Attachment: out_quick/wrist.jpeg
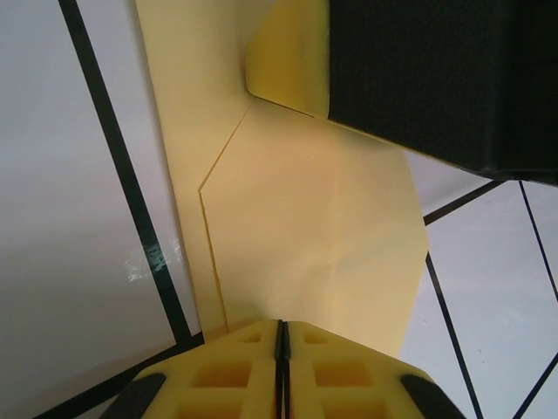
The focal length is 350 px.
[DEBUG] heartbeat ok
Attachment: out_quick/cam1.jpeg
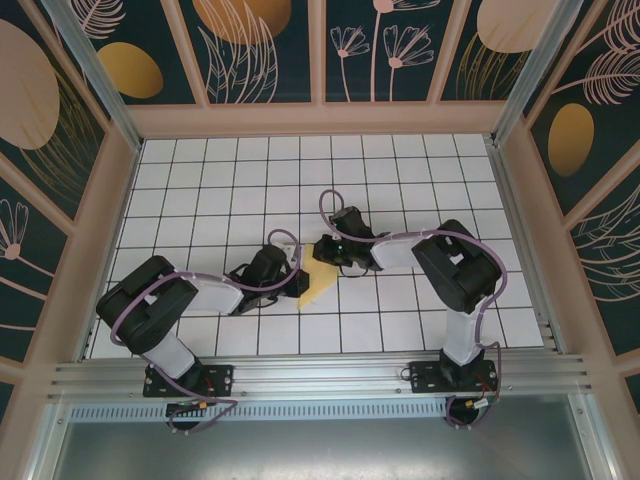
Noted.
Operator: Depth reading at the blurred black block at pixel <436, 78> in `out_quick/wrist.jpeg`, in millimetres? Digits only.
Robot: 62
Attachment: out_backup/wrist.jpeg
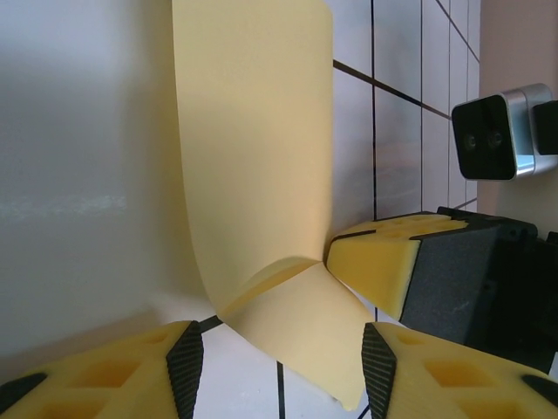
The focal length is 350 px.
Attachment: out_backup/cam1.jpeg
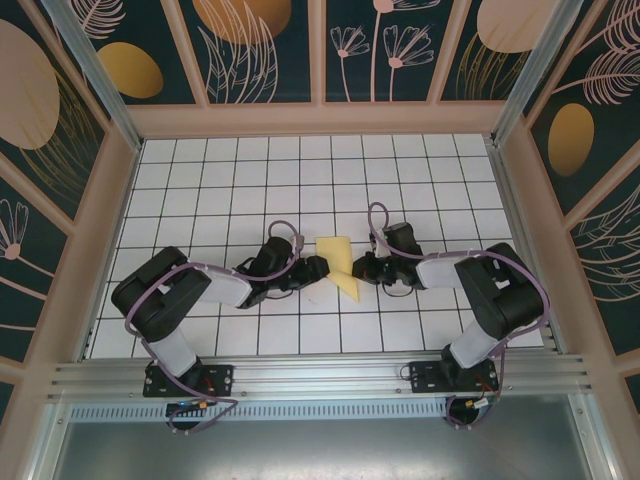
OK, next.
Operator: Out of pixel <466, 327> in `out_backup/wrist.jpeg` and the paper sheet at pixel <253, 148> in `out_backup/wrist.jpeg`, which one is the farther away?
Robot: pixel <466, 327> in `out_backup/wrist.jpeg`
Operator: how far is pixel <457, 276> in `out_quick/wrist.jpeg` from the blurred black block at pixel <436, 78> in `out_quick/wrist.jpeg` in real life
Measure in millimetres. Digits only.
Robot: 112
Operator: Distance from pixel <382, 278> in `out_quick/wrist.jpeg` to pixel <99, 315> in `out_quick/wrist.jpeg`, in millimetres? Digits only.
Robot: 91
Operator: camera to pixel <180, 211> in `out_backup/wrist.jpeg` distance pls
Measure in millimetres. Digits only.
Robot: 101
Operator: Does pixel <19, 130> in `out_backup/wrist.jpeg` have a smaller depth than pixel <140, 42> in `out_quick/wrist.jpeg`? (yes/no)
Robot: yes
